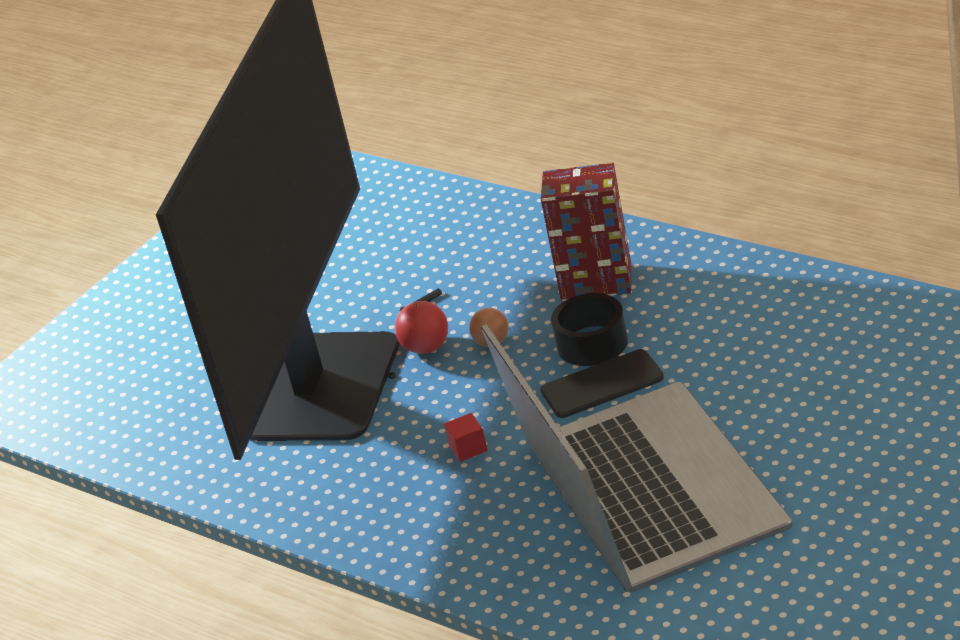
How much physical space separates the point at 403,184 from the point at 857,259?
3.677ft

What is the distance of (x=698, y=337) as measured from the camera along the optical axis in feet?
9.406

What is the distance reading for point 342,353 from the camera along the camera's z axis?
296.5 cm

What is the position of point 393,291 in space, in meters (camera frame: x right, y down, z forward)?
(-0.120, -0.040, 3.079)

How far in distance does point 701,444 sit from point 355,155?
0.942 m

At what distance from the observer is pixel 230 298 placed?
2.612 metres

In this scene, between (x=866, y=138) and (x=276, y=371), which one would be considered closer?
(x=276, y=371)

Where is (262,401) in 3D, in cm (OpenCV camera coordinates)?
(-26.6, 10.0, 270.6)

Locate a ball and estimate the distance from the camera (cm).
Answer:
[493,321], 290.0 cm

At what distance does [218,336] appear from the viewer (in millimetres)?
2575

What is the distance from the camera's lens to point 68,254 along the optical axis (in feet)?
15.058

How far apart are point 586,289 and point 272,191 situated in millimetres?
473

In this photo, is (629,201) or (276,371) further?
(629,201)

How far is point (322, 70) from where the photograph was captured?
293.6cm

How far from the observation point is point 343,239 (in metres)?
3.209

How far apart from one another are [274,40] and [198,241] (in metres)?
0.363

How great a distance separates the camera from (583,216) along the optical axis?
114.24 inches

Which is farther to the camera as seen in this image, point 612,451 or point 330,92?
point 330,92
